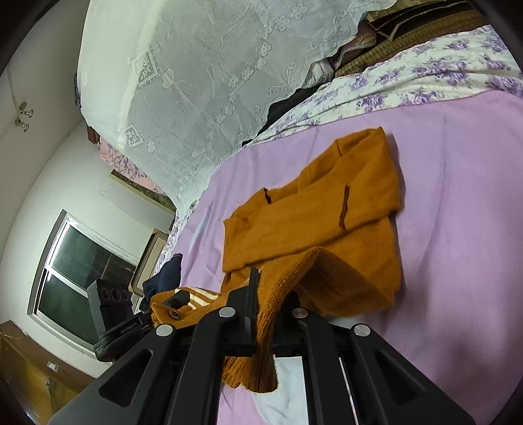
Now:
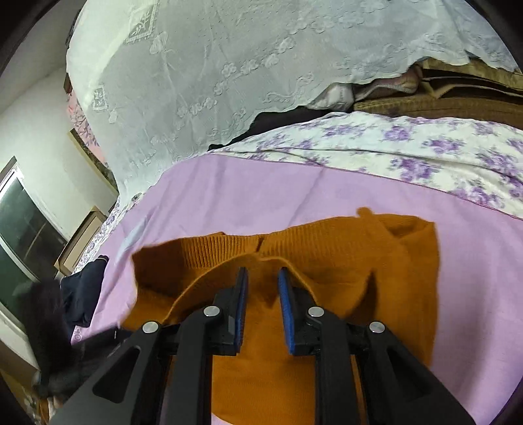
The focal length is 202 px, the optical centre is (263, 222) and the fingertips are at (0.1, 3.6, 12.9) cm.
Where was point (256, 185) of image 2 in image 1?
[280, 155]
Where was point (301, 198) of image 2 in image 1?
[308, 151]
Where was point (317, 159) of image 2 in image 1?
[313, 122]
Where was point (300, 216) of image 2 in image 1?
[309, 161]
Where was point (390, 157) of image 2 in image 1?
[356, 101]
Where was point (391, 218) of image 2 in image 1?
[351, 136]
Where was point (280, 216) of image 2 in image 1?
[298, 166]
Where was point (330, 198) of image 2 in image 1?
[324, 143]
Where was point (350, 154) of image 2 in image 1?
[332, 110]
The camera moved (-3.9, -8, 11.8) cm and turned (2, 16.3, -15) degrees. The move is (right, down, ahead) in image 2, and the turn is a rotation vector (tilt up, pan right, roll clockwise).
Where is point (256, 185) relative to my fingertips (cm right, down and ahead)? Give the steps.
In image 1: (280, 155)
Lens distortion: too large to triangulate
Depth ≈ 34.4 cm
Right of the camera = (x − centre x) × depth / focal length = (256 − 263) × 34.4 / 202 = -1.2 cm
Down from the camera = (y − centre y) × depth / focal length = (185 − 222) × 34.4 / 202 = -6.3 cm
Offset = (right, down, depth) − fingertips = (-1.2, -6.3, 34.4) − (0.1, 3.6, 12.9) = (-1.3, -9.9, 21.5) cm
Between the fingers? no
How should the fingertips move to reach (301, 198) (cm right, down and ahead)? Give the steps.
In image 1: (308, 151)
Lens distortion: too large to triangulate
Depth ≈ 26.7 cm
Right of the camera = (x − centre x) × depth / focal length = (301 − 263) × 26.7 / 202 = 5.0 cm
Down from the camera = (y − centre y) × depth / focal length = (198 − 222) × 26.7 / 202 = -3.2 cm
Offset = (right, down, depth) − fingertips = (5.0, -3.2, 26.7) − (0.1, 3.6, 12.9) = (4.9, -6.8, 13.8) cm
Between the fingers? no
